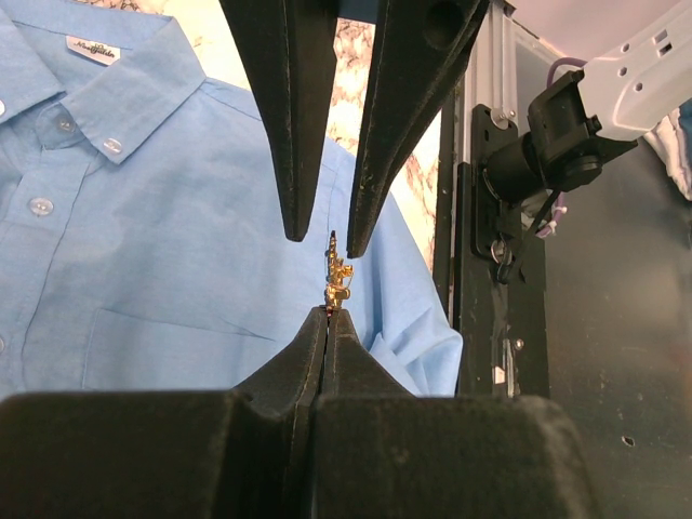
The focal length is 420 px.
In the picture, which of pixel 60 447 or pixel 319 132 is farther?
pixel 319 132

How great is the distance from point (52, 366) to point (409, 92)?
0.23 meters

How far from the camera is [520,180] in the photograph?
436 mm

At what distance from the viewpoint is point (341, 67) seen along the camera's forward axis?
42.3 cm

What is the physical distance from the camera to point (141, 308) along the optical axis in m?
0.26

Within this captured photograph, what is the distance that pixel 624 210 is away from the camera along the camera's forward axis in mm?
625

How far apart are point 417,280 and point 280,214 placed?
12.4cm

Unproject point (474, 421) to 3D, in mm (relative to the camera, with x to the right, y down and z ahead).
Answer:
(10, 12, 32)

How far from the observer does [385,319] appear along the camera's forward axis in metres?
0.34

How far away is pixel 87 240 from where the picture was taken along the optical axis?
250 mm

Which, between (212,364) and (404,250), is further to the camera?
(404,250)

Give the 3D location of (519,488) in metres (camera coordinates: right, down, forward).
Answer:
(0.012, 0.016, 0.029)

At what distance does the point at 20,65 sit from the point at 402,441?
32.6 cm

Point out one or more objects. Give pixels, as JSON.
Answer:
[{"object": "brooch", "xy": [337, 276]}]

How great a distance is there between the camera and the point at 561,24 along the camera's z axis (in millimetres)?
627

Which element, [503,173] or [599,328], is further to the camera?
[599,328]

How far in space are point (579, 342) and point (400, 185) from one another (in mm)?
282

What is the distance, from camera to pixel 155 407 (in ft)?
0.11
